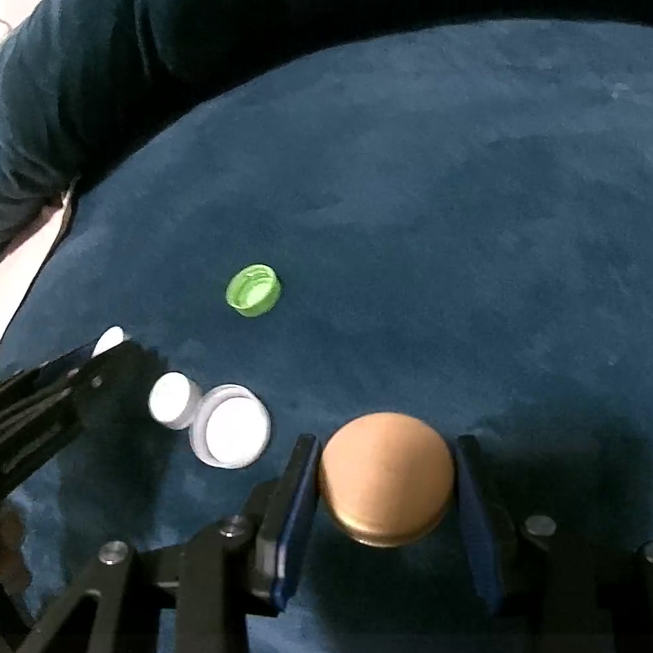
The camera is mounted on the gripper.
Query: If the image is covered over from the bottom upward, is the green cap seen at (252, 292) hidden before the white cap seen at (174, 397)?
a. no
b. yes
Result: a. no
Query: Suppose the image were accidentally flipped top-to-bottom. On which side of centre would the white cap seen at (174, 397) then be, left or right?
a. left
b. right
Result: a. left
